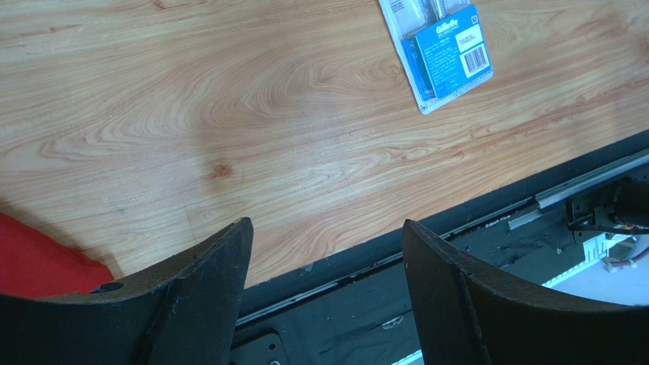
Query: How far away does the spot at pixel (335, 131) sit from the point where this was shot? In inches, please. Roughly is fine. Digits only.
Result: 13
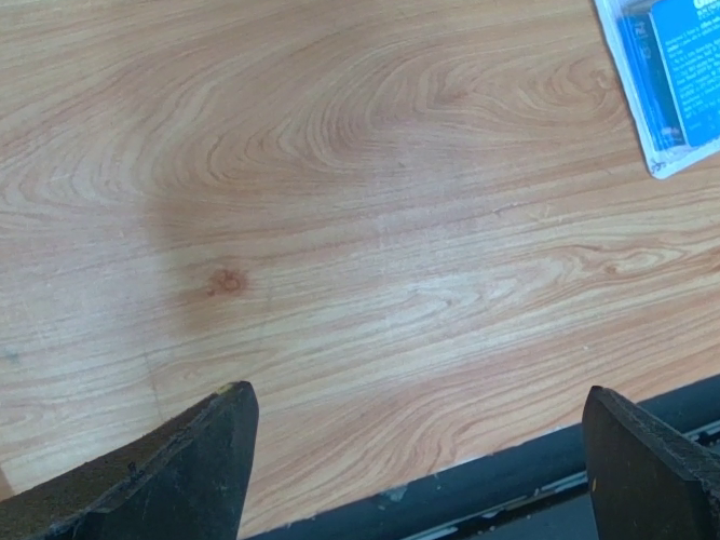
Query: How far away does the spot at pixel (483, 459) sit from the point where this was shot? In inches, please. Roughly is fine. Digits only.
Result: 14
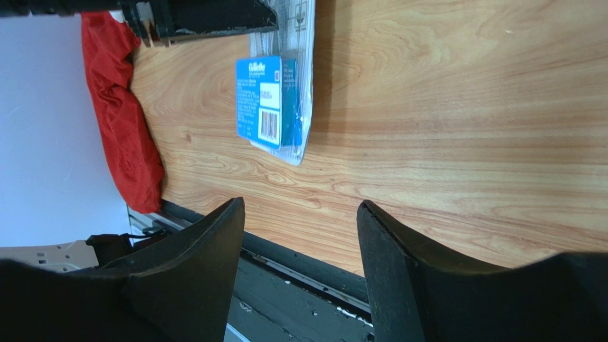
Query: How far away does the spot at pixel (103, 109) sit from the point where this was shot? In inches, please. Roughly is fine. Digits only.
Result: 27
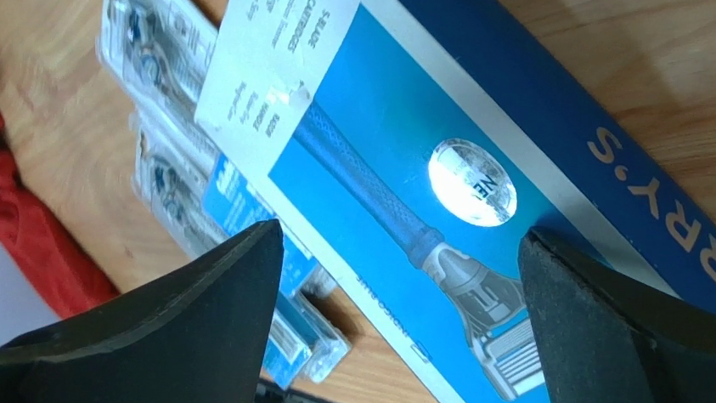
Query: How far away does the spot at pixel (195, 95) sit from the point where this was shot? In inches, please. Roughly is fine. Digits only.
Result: 11
